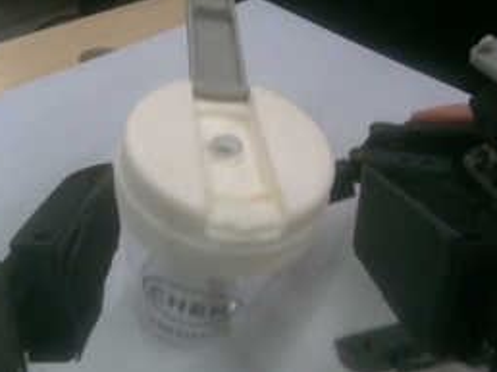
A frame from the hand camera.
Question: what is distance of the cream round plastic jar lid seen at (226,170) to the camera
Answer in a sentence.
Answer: It's 0.140 m away.

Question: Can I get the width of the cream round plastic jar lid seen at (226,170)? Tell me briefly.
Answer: 0.072 m, roughly.

